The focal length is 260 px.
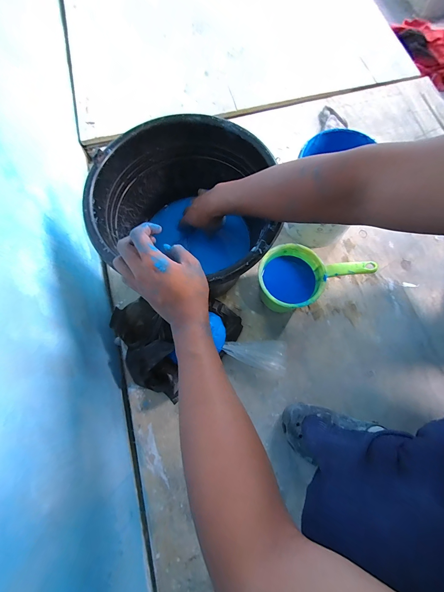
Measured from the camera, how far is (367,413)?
0.549 m

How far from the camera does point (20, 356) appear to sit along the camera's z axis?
0.320 metres

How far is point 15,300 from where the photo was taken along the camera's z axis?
1.126 feet

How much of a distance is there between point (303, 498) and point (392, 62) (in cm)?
122.8

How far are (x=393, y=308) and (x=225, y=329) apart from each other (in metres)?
0.410

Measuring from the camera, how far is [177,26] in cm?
90.1

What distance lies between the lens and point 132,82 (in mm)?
828

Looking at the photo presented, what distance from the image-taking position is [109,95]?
0.807m

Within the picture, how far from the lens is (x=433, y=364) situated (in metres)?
0.577

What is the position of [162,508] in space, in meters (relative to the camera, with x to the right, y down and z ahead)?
(-0.118, 0.418, 0.510)

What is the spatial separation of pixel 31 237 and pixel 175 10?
1.021 m

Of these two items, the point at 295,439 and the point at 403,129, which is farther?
the point at 403,129

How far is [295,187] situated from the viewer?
32.6 centimetres

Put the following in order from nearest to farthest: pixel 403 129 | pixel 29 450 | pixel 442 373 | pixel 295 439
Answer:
pixel 29 450 → pixel 295 439 → pixel 442 373 → pixel 403 129

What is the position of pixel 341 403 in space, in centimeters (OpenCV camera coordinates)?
(25.9, 23.4, 56.2)

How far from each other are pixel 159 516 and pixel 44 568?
0.914 ft

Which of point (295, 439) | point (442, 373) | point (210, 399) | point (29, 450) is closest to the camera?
point (210, 399)

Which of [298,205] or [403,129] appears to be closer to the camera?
[298,205]

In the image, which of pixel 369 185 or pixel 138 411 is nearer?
pixel 369 185

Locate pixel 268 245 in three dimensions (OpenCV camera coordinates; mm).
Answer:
(72, -77, 406)

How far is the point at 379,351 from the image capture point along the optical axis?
23.37 inches

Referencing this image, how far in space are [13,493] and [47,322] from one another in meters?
0.213

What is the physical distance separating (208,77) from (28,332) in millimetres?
902
